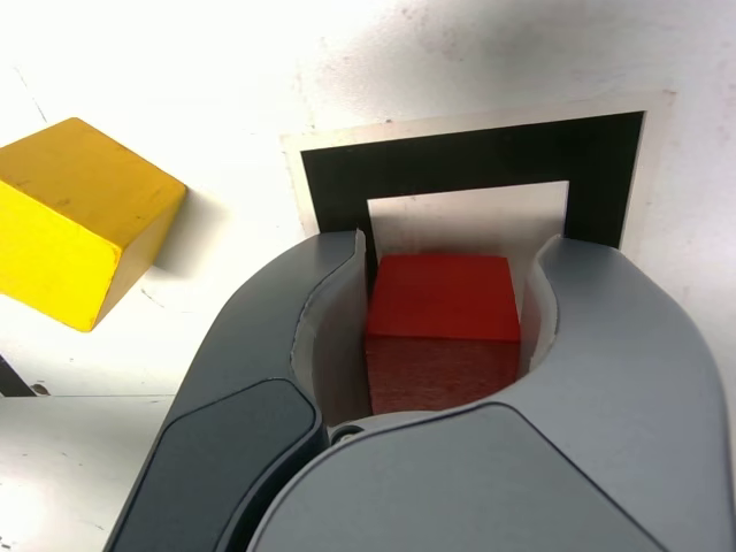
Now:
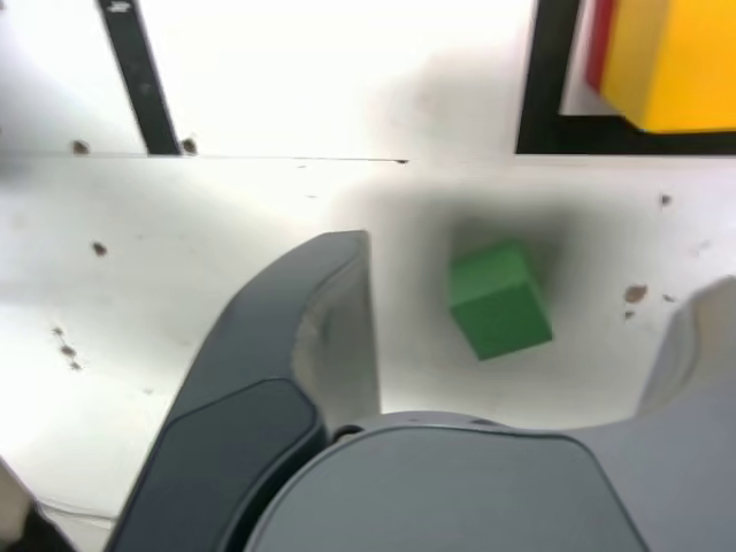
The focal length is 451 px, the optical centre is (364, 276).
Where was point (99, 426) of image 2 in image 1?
out of view
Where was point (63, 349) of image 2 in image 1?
out of view
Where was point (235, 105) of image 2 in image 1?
[70, 358]
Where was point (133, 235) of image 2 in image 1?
[18, 453]
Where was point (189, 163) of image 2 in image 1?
[46, 401]
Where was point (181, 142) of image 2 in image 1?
[31, 386]
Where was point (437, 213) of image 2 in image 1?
hidden
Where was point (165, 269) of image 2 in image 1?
[59, 477]
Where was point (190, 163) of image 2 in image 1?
[47, 401]
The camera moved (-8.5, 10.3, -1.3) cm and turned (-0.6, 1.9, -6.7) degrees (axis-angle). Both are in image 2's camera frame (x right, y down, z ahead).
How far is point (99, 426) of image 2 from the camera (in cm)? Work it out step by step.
In image 1: out of view, so can't triangulate
Depth by eye ≈ 40.2 cm
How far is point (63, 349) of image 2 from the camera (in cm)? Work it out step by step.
In image 1: out of view, so can't triangulate
Depth by eye ≈ 34.6 cm
